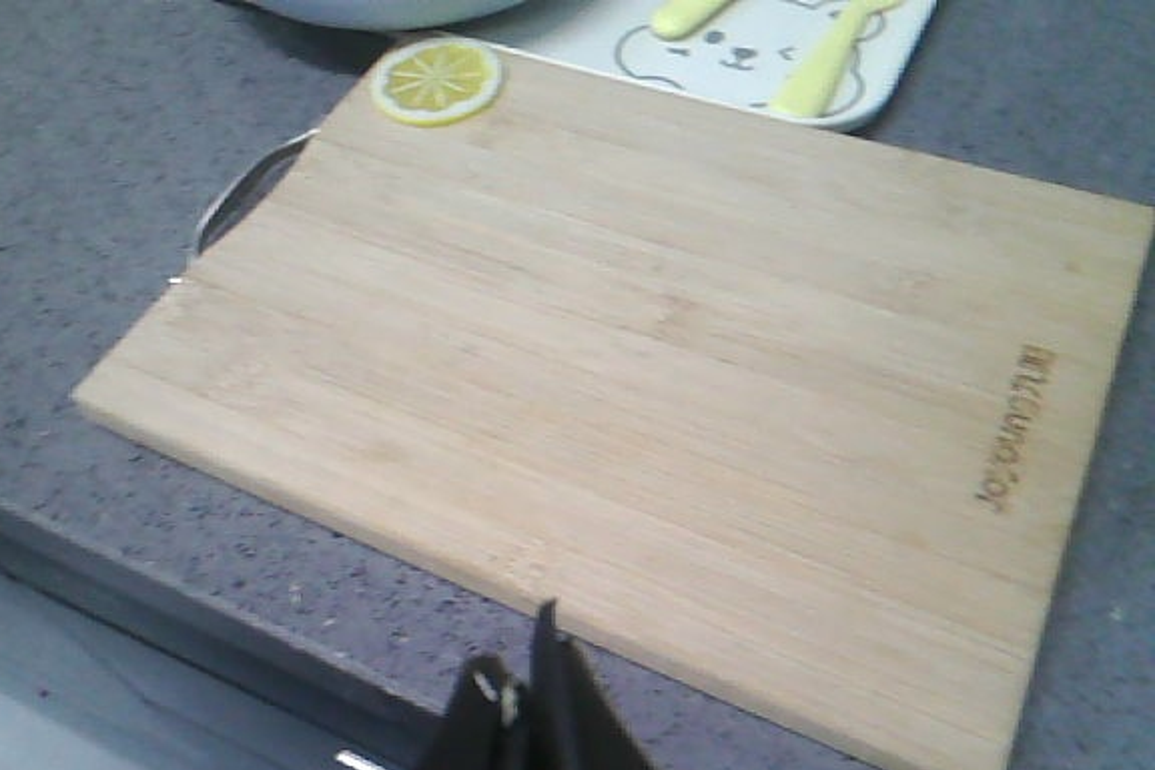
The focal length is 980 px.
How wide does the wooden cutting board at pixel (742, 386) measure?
About 32.2cm

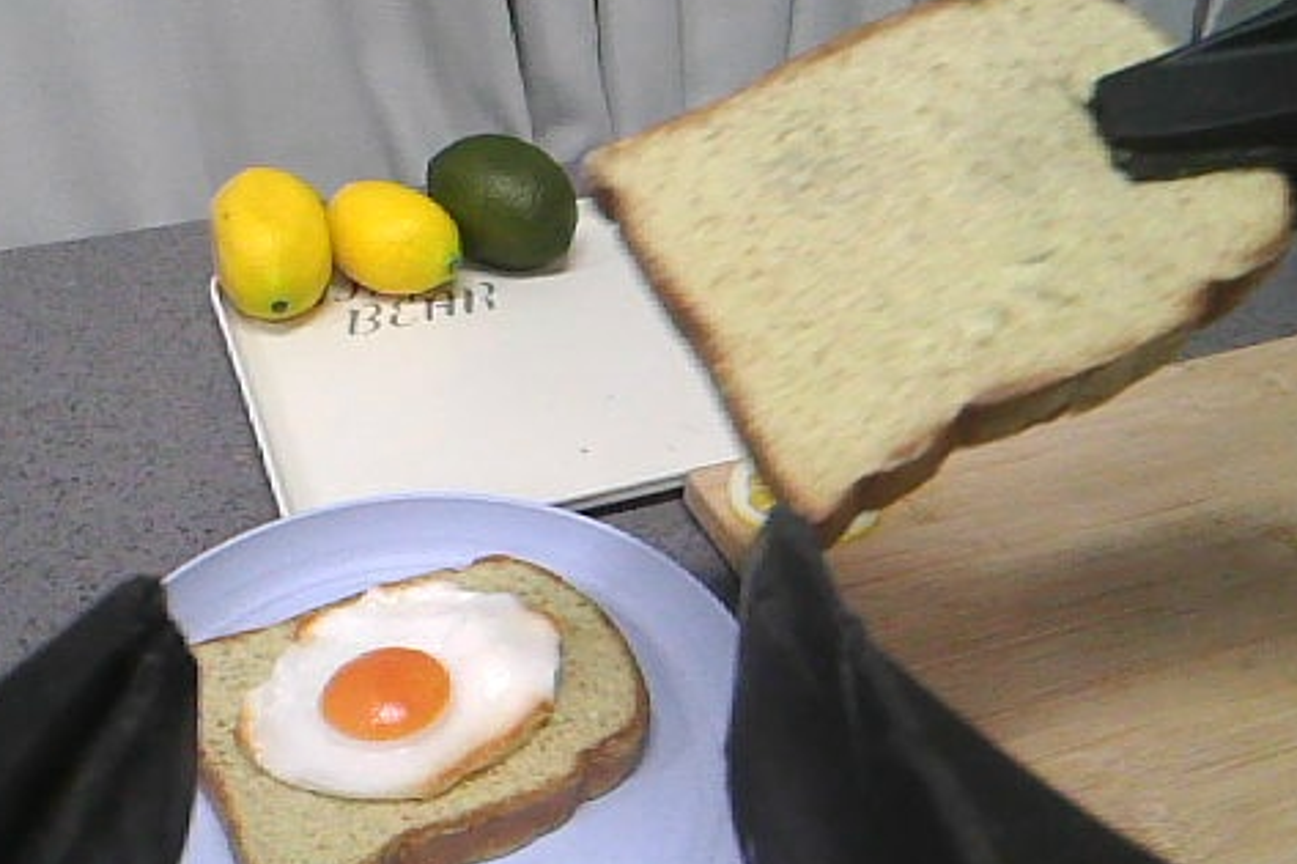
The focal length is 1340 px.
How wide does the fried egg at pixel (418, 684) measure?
About 9.5cm

